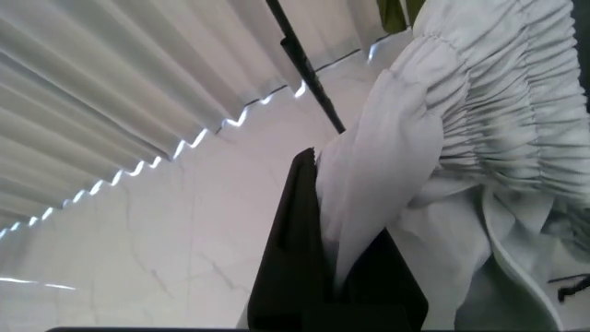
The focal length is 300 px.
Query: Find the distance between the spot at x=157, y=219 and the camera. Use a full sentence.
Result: Along the camera's viewing axis, the spot at x=157, y=219 is 5.6 ft out.
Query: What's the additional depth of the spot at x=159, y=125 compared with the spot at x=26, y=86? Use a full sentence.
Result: The camera's distance to the spot at x=159, y=125 is greater than its distance to the spot at x=26, y=86 by 1.3 ft.
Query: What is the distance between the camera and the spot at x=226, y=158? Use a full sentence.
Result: In camera coordinates, the spot at x=226, y=158 has a depth of 5.5 ft.
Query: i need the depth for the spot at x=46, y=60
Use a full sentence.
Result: In camera coordinates, the spot at x=46, y=60 has a depth of 4.2 ft.
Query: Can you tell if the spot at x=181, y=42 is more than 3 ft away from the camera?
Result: yes
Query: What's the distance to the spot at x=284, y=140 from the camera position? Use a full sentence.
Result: Relative to the camera, the spot at x=284, y=140 sits at a depth of 5.1 ft.
